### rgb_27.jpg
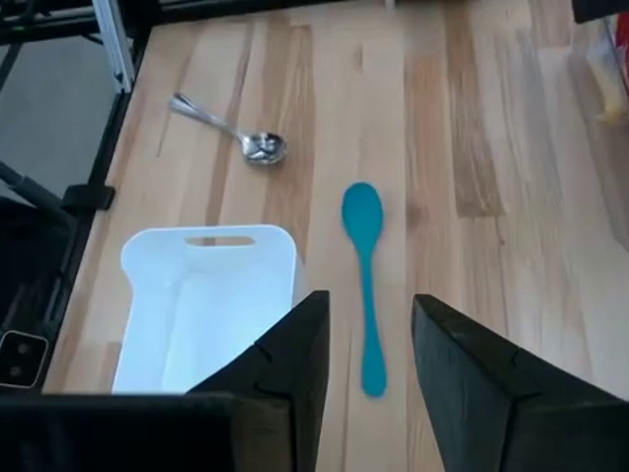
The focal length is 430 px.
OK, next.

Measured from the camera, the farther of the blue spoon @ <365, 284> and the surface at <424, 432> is the blue spoon @ <365, 284>.
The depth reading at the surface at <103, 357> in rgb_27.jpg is 38.6 cm.
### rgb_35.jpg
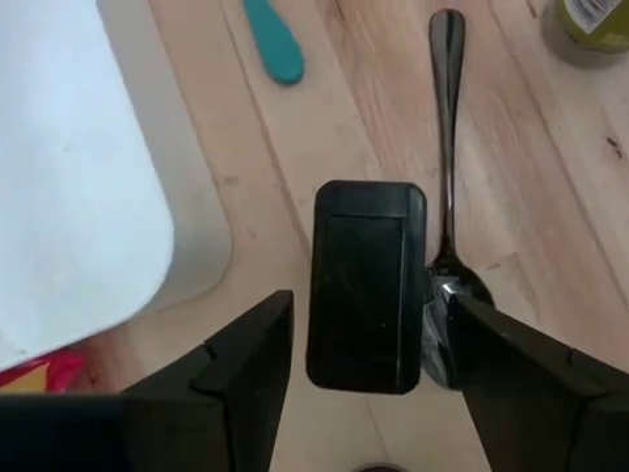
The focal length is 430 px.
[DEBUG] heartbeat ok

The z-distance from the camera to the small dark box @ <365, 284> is 11.3 cm.
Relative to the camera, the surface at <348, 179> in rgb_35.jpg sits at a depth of 20.0 cm.
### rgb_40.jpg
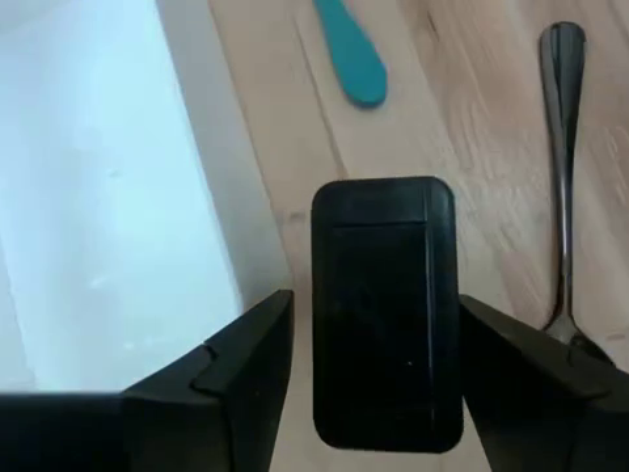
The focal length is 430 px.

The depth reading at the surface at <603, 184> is 15.7 cm.
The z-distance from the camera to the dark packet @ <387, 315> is 8.7 cm.
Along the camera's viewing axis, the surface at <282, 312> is 9.1 cm out.
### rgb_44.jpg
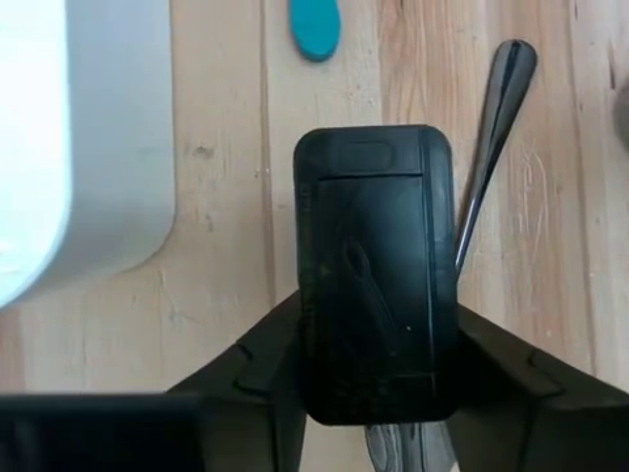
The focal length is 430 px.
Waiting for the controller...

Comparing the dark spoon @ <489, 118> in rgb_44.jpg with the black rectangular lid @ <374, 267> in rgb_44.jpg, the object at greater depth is the dark spoon.
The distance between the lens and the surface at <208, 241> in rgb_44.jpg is 16.2 cm.
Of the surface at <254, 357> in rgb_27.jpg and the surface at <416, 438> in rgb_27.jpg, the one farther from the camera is the surface at <416, 438> in rgb_27.jpg.
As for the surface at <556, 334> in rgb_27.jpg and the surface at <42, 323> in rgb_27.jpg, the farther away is the surface at <42, 323> in rgb_27.jpg.
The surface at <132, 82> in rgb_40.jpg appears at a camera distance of 19.7 cm.
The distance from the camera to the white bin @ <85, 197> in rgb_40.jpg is 19.5 cm.
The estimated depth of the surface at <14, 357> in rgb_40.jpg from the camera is 18.5 cm.
